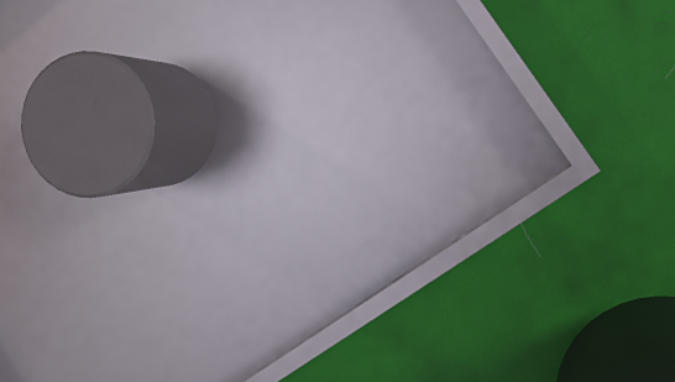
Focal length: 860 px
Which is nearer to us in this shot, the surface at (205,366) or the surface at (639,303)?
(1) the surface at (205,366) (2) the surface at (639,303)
(2) the surface at (639,303)
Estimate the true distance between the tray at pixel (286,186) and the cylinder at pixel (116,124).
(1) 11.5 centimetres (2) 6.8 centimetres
(2) 6.8 centimetres
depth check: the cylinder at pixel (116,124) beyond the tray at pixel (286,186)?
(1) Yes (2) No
(2) No
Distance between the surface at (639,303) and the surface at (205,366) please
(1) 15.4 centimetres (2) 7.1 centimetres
(1) 15.4 centimetres
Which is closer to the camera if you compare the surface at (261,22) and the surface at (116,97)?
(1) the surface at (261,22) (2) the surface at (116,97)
(2) the surface at (116,97)
